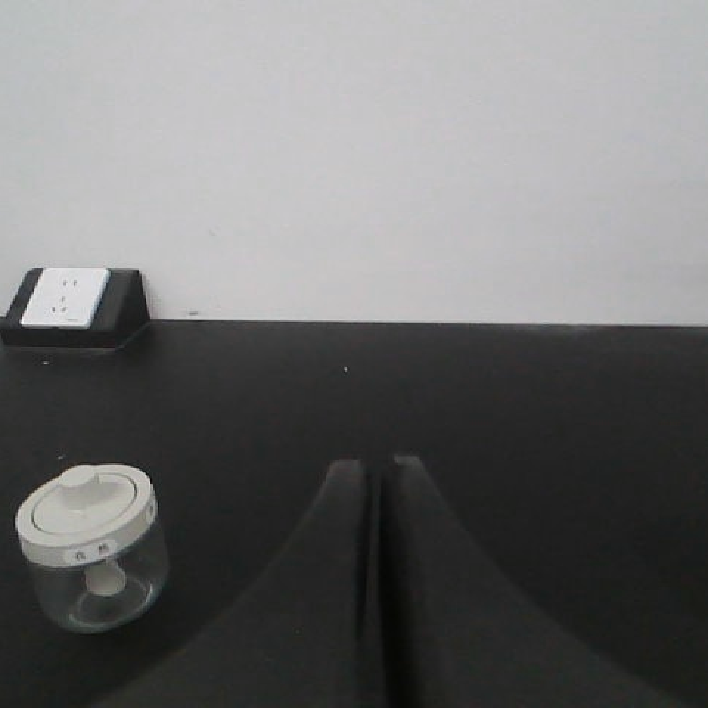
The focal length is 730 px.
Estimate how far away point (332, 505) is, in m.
0.102
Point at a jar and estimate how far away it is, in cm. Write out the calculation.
Location: (90, 537)
Endpoints: (74, 466), (114, 626)
Apparent size = √((114 − 74)² + (626 − 466)²) = 165 px
Physical size ≈ 10.4 cm
Depth = focal length × physical size / apparent size = 730 × 10.4 / 165 = 46.0 cm
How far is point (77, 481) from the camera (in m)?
0.442
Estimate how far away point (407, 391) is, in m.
0.720
